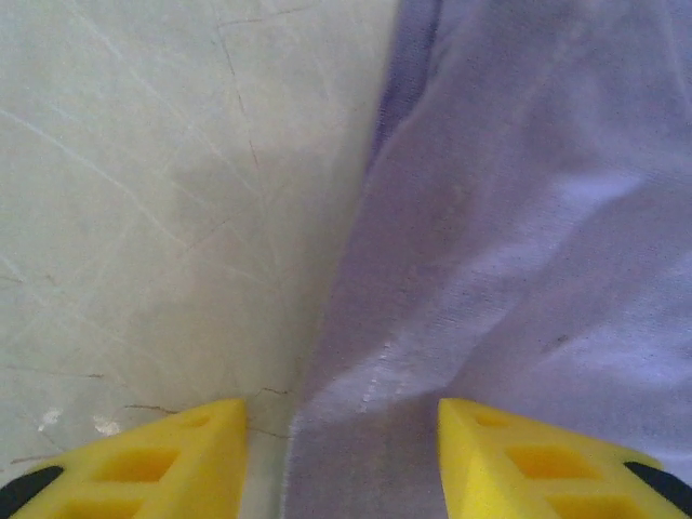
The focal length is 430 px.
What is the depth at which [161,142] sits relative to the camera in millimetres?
80

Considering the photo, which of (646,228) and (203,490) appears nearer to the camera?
(203,490)

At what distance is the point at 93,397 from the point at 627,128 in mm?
131

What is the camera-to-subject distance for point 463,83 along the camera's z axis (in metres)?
0.09

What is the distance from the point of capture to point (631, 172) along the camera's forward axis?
3.91 inches

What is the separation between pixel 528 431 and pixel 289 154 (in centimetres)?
6.8

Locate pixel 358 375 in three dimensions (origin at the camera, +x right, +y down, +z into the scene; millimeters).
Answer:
(4, 25, 92)

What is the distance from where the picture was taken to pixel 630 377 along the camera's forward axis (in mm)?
108

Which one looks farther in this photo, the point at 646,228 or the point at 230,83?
the point at 646,228

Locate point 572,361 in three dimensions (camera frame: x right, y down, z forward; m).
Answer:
(0.057, 0.025, 0.103)

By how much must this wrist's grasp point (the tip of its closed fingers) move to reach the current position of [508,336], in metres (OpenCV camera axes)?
(0.039, -0.017, 0.006)

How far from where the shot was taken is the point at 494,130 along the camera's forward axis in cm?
9.1

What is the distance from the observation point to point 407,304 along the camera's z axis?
91mm

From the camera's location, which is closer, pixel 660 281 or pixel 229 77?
pixel 229 77

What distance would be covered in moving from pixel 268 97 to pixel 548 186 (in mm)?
63

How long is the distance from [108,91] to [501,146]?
0.08 m

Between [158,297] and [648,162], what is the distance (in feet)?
0.38

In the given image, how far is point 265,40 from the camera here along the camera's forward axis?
0.265 ft

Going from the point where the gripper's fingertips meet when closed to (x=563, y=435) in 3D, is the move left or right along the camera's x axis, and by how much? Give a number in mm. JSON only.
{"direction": "right", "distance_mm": 38}

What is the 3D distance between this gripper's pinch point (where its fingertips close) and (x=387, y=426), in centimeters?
1.1

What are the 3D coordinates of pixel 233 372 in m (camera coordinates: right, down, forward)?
(-0.022, 0.023, 0.089)

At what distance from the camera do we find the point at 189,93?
0.262ft

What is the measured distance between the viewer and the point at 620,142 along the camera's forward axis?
9.8cm

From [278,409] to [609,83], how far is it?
10.4 cm
